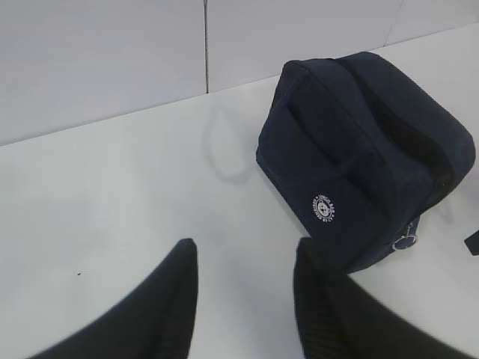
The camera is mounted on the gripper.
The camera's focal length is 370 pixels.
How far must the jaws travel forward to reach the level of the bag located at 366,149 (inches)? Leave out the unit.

9.2

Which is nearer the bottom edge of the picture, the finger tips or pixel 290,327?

pixel 290,327

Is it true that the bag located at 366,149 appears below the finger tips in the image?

no

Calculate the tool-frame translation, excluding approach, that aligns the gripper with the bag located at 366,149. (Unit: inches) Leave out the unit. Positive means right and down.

+4.6, +1.5

